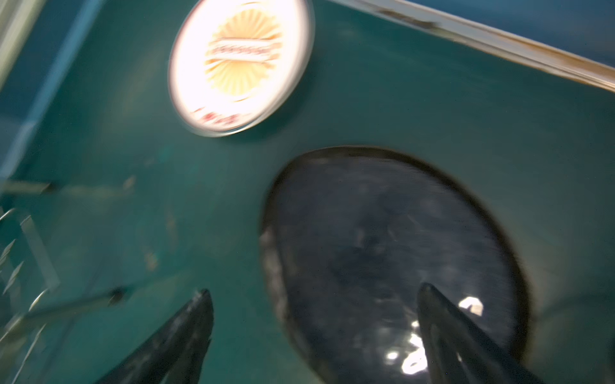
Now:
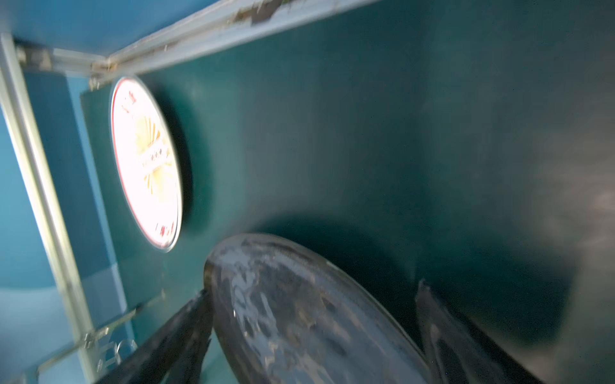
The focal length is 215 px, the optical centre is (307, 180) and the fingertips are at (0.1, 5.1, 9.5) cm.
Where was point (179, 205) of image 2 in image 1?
[269, 105]
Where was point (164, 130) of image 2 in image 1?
[298, 39]
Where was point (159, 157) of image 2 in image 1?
[251, 54]
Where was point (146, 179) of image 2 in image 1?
[213, 62]
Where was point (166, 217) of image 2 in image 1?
[225, 108]
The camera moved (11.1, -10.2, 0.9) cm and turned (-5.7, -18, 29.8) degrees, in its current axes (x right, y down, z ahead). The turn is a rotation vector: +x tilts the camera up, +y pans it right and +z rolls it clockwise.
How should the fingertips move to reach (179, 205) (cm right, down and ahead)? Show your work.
Same point in image 1: (269, 105)
Lens distortion: small
With the camera's turn undone = (269, 105) rotated by (5.7, 18, -29.8) degrees = (296, 96)
Parallax in x = 296 - 179 = 117 px
Pixels from centre = 296 - 307 = -11 px
Depth = (focal length * move right - pixels from centre * move ahead) / parallax = (215 * 11.1 - (-11) * 0.9) / 117 = (2386.5 - (-9.9)) / 117 = 2396.4 / 117 = 20.5 cm
Right of the camera = (x - centre x) * depth / focal length = (179 - 307) * 20.5 / 215 = -12.2 cm
Down from the camera = (y - centre y) * depth / focal length = (205 - 180) * 20.5 / 215 = 2.4 cm
Offset = (right, down, depth) - fingertips = (-12.2, 2.4, 20.5) - (0.1, 5.1, 9.5) = (-12.3, -2.7, 11.0) cm
If I closed now, would that point be between the fingertips? no
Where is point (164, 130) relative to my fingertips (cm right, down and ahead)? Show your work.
Same point in image 1: (298, 39)
Lens distortion: small
With the camera's turn undone = (298, 39) rotated by (5.7, 18, -29.8) degrees = (286, 17)
Parallax in x = 286 - 164 = 122 px
Pixels from centre = 286 - 307 = -21 px
Depth = (focal length * move right - pixels from centre * move ahead) / parallax = (215 * 11.1 - (-21) * 0.9) / 122 = (2386.5 - (-18.9)) / 122 = 2405.4 / 122 = 19.7 cm
Right of the camera ≈ -13.1 cm
Down from the camera ≈ -4.2 cm
Offset = (right, down, depth) - fingertips = (-13.1, -4.2, 19.7) - (0.1, 5.1, 9.5) = (-13.2, -9.3, 10.2) cm
If I closed now, would that point be between the fingertips? no
